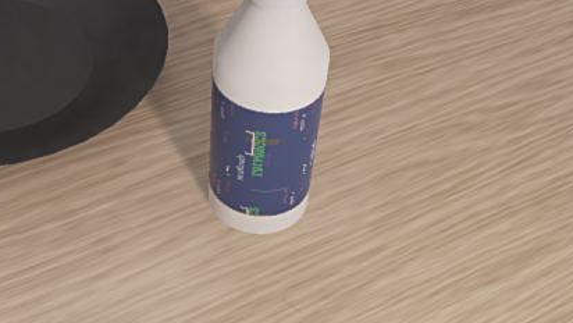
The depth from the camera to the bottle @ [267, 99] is 46.2 centimetres.
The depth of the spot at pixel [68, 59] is 62.1 centimetres.
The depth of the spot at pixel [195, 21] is 66.7 centimetres.
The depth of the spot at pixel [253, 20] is 45.0 centimetres.
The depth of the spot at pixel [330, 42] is 66.4 centimetres.
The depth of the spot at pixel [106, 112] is 56.8 centimetres.
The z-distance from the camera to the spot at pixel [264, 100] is 46.3 centimetres.
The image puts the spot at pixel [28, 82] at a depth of 60.2 centimetres.
